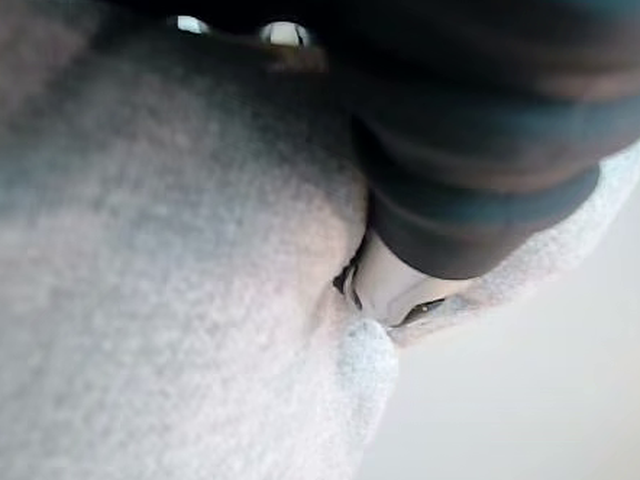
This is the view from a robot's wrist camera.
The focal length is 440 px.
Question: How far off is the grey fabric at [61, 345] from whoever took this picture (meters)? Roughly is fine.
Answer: about 0.07 meters

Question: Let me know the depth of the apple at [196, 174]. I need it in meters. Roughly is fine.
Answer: apple not found

